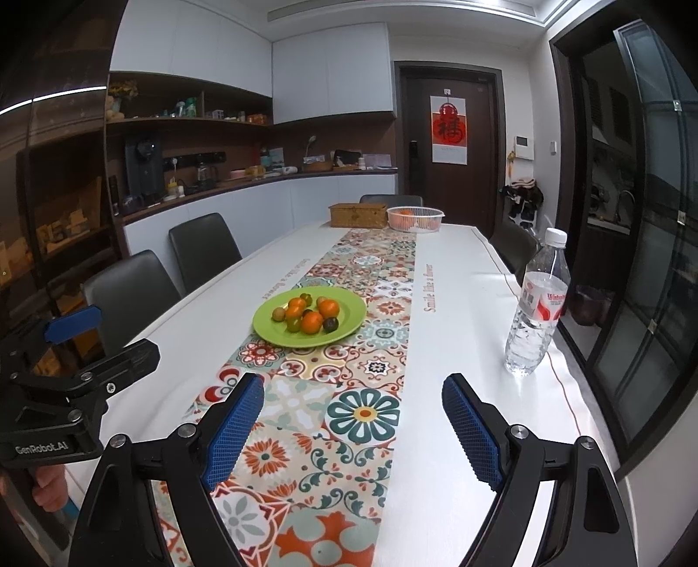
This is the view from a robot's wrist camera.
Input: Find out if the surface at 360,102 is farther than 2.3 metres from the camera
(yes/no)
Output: no
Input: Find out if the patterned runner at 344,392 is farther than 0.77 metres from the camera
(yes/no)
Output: no
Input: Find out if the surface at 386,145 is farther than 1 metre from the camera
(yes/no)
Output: yes
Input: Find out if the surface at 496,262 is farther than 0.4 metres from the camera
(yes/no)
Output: yes
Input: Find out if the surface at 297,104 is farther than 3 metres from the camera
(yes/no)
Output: no
